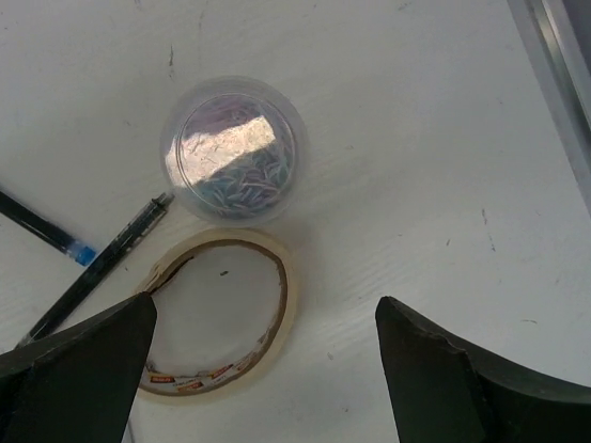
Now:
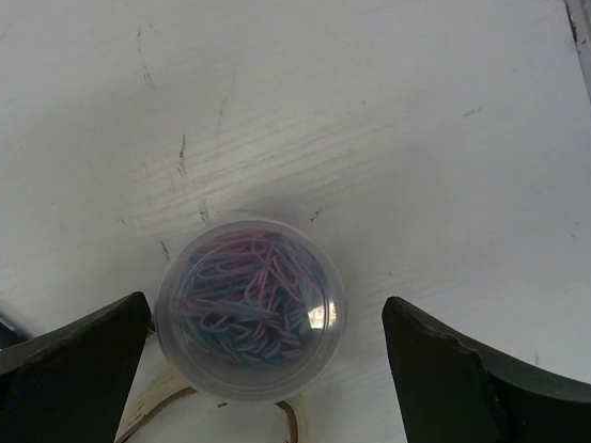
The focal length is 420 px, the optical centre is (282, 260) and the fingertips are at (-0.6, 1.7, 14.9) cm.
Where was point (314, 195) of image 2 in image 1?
[281, 86]
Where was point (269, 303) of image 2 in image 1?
[250, 160]
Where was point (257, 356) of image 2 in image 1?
[243, 203]
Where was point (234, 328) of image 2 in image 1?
[224, 178]
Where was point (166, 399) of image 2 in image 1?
[176, 261]
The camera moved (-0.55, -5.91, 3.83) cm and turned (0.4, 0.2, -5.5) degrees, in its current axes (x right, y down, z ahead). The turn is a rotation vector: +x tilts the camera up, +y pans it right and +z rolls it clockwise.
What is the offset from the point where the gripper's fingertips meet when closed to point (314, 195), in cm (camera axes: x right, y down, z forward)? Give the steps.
Match in image 1: (281, 86)
Lens distortion: small
Corrected for the turn = (281, 86) rotated by (-0.4, -0.2, 5.5) degrees = (296, 90)
Disparity in y = 90 - 195 = -105 px
Pixels from centre = 90 - 260 = -170 px
Depth = (focal length * move down - pixels from centre * move ahead) / disparity = (420 * (-5.91) - (-170) * 3.83) / (-105) = (-2482.2 - (-651.1)) / (-105) = -1831.1 / (-105) = 17.4 cm
Right of the camera = (x - centre x) * depth / focal length = (314 - 282) * 17.4 / 420 = 1.3 cm
Down from the camera = (y - centre y) * depth / focal length = (195 - 260) * 17.4 / 420 = -2.7 cm
Offset = (right, down, depth) - fingertips = (1.3, -2.7, 17.4) - (-0.6, 1.7, 14.9) = (1.9, -4.4, 2.5) cm
Would the fingertips close on that exact spot? no
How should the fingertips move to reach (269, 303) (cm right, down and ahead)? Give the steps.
Match in image 1: (250, 160)
Lens distortion: small
Corrected for the turn = (250, 160) rotated by (-0.4, -0.2, 5.5) degrees = (258, 160)
Disparity in y = 160 - 303 = -143 px
Pixels from centre = 160 - 260 = -100 px
Depth = (focal length * move down - pixels from centre * move ahead) / disparity = (420 * (-5.91) - (-100) * 3.83) / (-143) = (-2482.2 - (-383)) / (-143) = -2099.2 / (-143) = 14.7 cm
Right of the camera = (x - centre x) * depth / focal length = (269 - 282) * 14.7 / 420 = -0.5 cm
Down from the camera = (y - centre y) * depth / focal length = (303 - 260) * 14.7 / 420 = 1.5 cm
Offset = (right, down, depth) - fingertips = (-0.5, 1.5, 14.7) - (-0.6, 1.7, 14.9) = (0.1, -0.2, -0.2) cm
Would the fingertips close on that exact spot? yes
